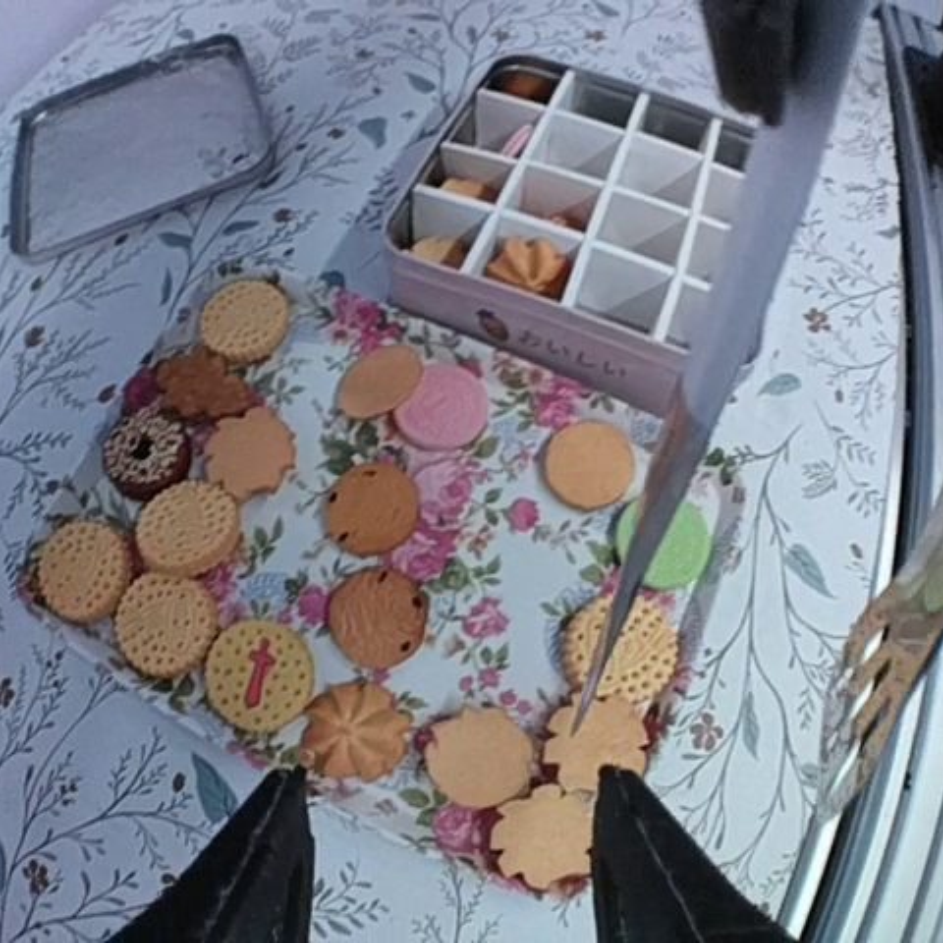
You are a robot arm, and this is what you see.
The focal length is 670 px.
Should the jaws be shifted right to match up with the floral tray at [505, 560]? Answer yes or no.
Yes
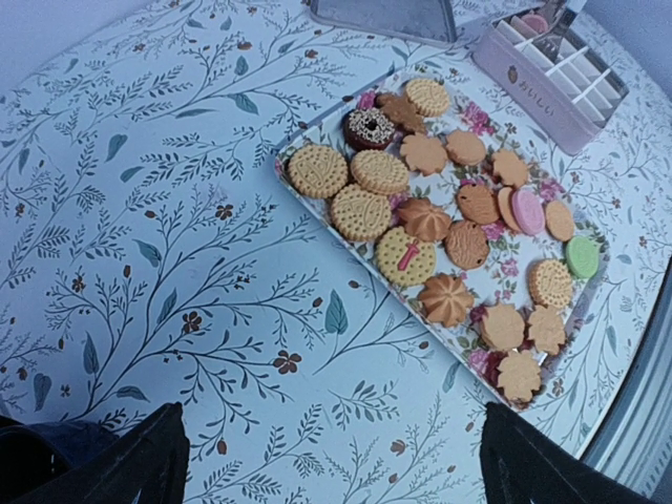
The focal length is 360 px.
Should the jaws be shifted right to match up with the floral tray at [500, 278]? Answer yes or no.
Yes
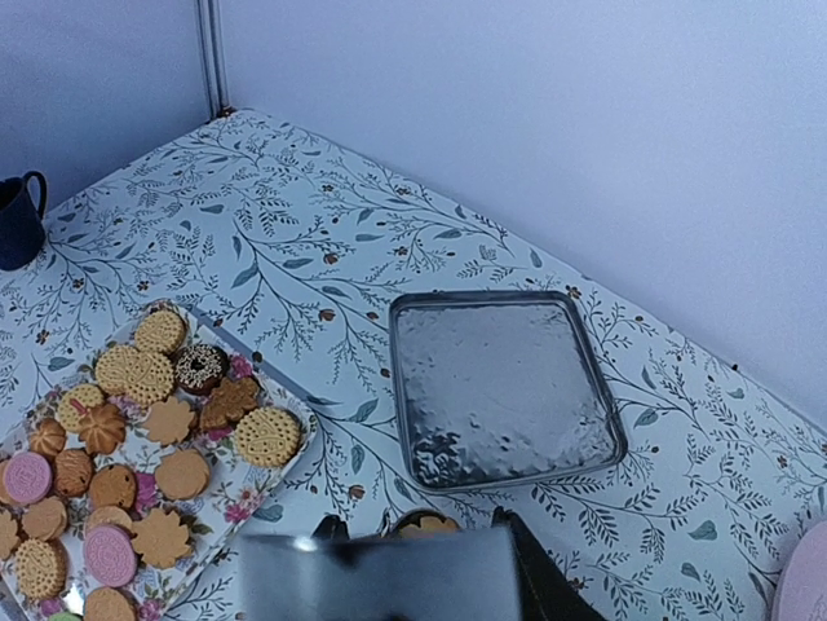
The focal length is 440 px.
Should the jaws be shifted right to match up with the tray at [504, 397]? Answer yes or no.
Yes
